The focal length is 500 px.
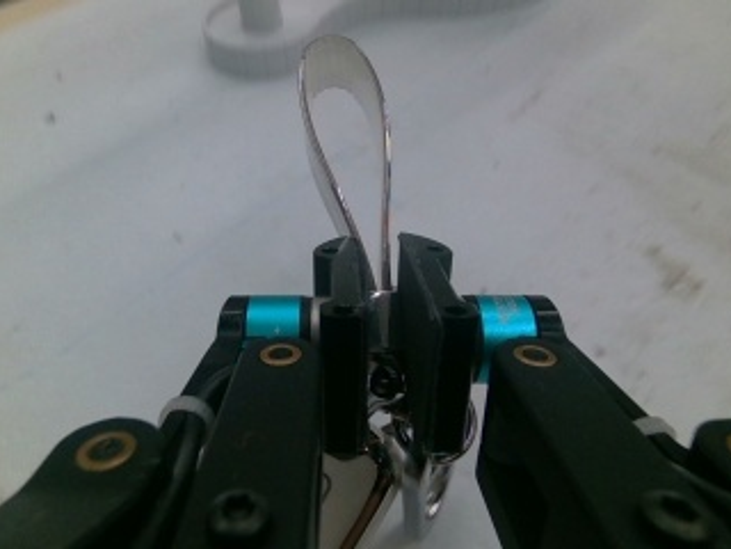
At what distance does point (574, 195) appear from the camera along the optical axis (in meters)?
0.194

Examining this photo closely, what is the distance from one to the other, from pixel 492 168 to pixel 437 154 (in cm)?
2.3

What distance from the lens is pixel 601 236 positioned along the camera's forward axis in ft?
0.599

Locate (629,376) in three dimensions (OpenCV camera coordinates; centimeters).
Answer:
(7.8, 3.0, 15.2)

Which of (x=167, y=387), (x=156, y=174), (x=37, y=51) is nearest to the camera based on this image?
(x=167, y=387)

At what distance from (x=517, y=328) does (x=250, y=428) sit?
0.160ft

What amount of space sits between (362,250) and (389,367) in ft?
0.091

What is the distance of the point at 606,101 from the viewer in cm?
22.9

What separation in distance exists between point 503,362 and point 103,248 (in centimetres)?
15.2

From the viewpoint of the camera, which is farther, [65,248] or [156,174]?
[156,174]

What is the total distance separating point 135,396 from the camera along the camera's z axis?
140 millimetres

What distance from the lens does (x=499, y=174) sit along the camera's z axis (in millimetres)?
199

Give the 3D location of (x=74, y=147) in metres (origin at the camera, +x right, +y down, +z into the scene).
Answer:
(-0.124, -0.054, 0.203)

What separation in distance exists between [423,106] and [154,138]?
119 millimetres

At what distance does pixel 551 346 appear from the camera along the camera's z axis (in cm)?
7.8

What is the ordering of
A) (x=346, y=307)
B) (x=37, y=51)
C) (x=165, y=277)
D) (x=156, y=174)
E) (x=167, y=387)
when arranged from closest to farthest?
(x=346, y=307) → (x=167, y=387) → (x=165, y=277) → (x=156, y=174) → (x=37, y=51)

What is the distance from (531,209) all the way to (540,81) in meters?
0.083

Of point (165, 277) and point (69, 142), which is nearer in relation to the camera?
point (165, 277)

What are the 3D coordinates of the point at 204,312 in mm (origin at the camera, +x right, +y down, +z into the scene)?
(-52, 12, 158)

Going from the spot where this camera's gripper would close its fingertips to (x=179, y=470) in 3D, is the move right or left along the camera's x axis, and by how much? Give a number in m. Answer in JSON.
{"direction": "left", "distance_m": 0.025}

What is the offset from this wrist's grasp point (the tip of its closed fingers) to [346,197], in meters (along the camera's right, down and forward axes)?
(-0.010, -0.037, 0.076)

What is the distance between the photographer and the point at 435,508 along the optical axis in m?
0.112

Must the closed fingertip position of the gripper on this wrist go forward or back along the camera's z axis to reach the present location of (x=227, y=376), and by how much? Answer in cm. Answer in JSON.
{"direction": "back", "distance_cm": 3.7}

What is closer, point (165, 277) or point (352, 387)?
point (352, 387)

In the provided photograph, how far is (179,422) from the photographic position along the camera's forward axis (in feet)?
0.215

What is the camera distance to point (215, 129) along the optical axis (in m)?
0.211

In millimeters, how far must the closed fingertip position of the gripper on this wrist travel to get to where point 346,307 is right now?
31
